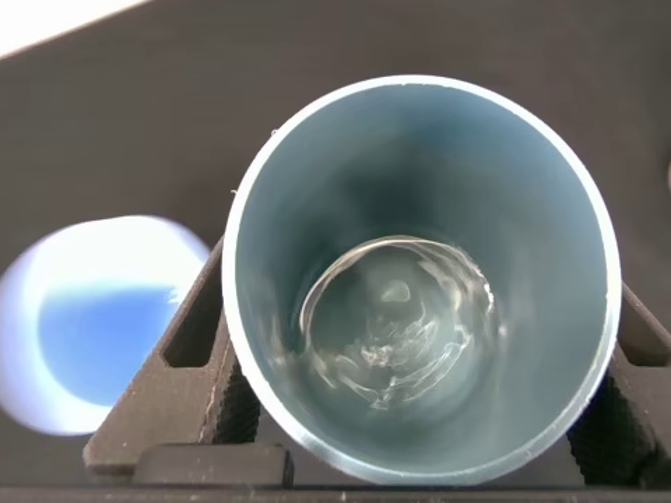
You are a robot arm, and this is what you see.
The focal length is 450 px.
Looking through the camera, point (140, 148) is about 311 millimetres away.
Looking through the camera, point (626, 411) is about 79 millimetres away.
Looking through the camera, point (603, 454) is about 86 millimetres away.
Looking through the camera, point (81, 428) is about 172 millimetres away.
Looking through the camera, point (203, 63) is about 322 millimetres away.
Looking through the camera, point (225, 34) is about 327 millimetres away.
